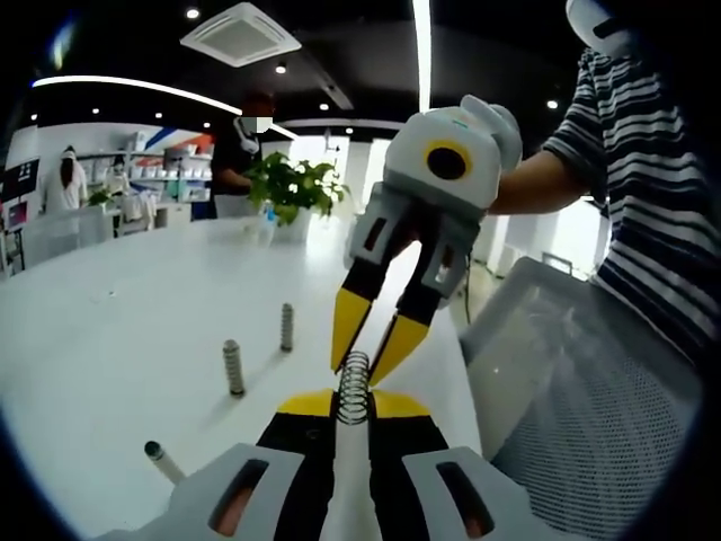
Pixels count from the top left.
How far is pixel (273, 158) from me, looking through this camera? About 772mm
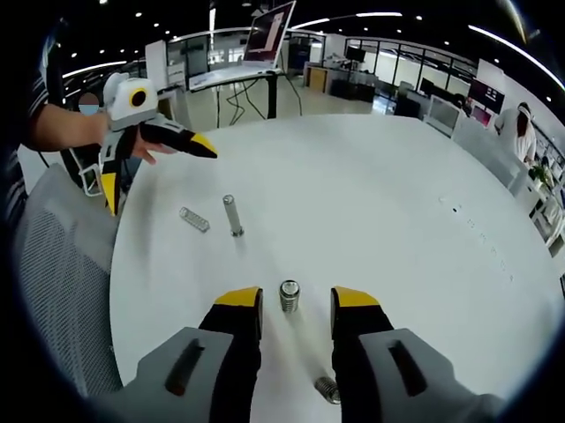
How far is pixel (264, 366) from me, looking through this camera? About 118mm
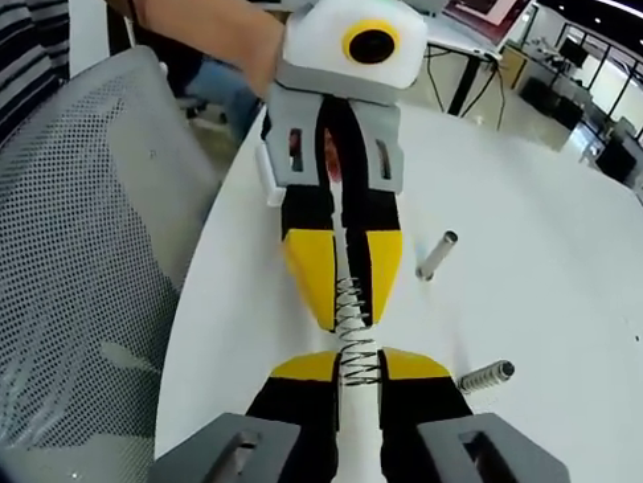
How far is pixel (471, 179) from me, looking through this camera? About 346mm
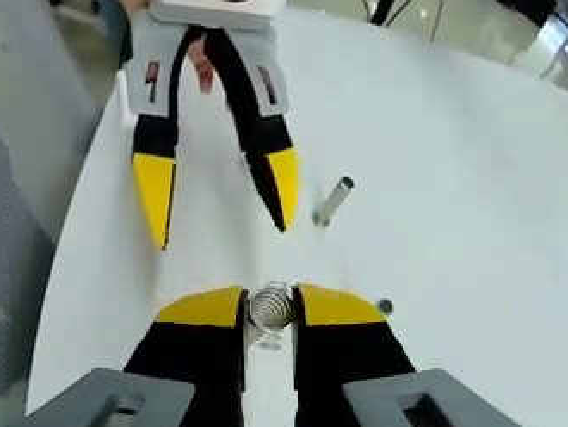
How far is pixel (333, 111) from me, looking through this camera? About 393mm
